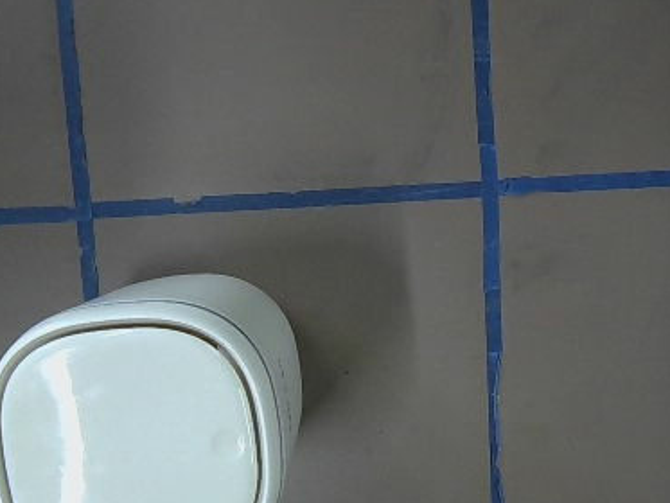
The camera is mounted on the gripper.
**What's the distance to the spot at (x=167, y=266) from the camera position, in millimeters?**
522mm

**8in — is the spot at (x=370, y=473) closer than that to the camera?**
No

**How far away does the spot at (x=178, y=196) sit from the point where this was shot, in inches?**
20.3in

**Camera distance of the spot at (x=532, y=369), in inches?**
20.1in

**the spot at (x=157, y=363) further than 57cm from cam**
No

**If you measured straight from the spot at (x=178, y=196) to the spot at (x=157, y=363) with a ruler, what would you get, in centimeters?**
15.4cm

